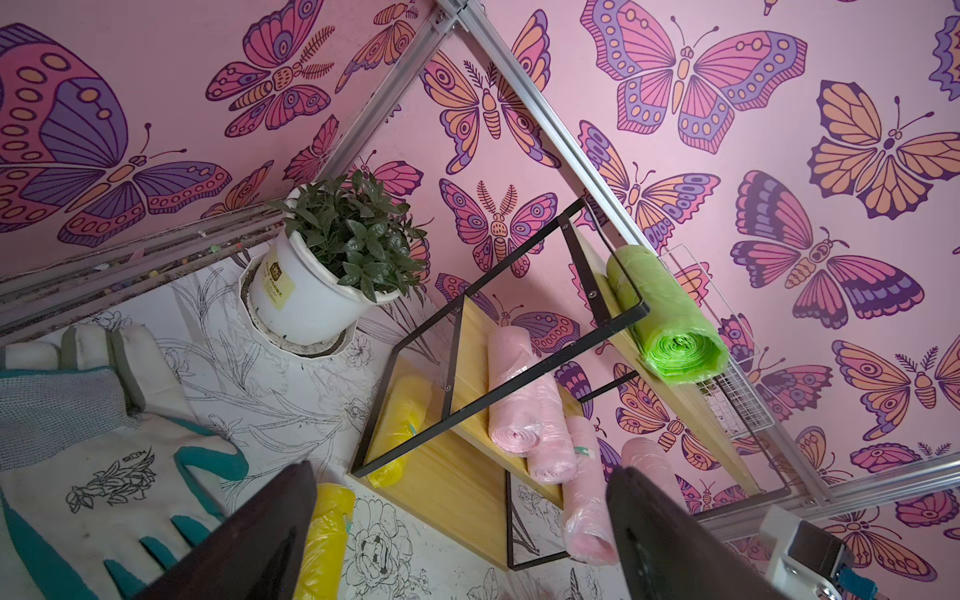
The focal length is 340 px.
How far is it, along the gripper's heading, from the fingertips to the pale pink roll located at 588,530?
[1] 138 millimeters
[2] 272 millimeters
[1] 138 millimeters
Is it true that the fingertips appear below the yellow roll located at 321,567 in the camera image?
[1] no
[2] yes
[1] no
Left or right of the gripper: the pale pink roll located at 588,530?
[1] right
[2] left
[1] right
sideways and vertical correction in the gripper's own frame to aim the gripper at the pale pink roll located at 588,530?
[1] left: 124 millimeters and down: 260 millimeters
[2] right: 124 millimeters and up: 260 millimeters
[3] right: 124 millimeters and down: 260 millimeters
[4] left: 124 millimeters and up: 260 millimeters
[3] right: 124 millimeters and down: 260 millimeters
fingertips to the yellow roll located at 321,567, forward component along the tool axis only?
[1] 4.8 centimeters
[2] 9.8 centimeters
[2] 9.8 centimeters
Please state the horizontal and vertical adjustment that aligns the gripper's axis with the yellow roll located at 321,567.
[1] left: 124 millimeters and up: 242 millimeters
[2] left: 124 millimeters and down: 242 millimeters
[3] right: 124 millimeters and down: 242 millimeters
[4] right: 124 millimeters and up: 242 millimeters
[2] left: 124 millimeters and down: 242 millimeters
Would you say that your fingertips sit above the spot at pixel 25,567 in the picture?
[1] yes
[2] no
[1] yes
